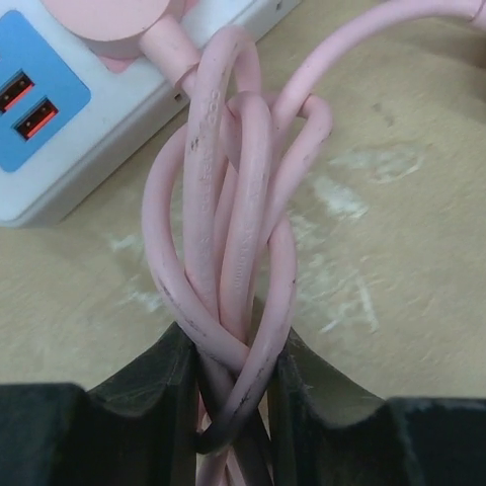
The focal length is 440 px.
Pushing the pink plug located at column 112, row 20 away from the white power strip located at column 16, row 111: right or left, camera view?
Answer:
Right.
Which direction, left or right, do you sweep the white power strip located at column 16, row 111 to get it farther from the gripper, as the camera sees it?
Answer:
Left.
